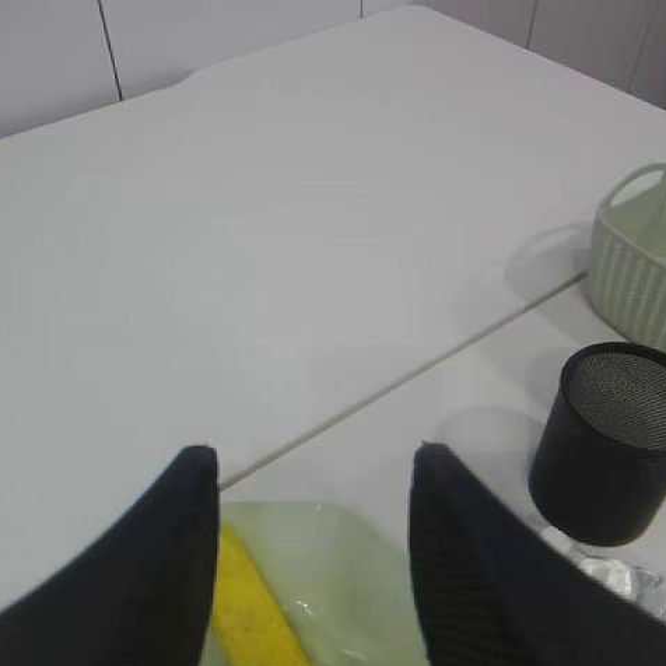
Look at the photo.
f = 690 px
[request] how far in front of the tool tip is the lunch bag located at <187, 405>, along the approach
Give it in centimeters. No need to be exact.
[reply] No lunch bag in view, so I can't say.
[request] For the plate located at <357, 558>, what's the left/right correction for the gripper? Give it in centimeters. No need to be exact.
[reply] For the fingers to line up with the plate located at <357, 558>, the hand should shift 3 cm right.
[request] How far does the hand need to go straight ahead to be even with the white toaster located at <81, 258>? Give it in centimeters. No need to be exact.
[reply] I'd need a view that shows the white toaster, and this one doesn't.
